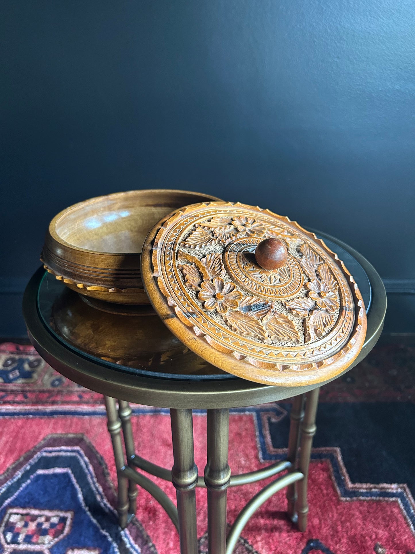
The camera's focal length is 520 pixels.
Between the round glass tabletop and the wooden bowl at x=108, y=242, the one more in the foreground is the round glass tabletop.
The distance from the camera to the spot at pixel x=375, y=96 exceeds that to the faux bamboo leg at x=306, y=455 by 6.7 in.
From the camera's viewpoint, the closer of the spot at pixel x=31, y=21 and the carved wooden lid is the carved wooden lid.
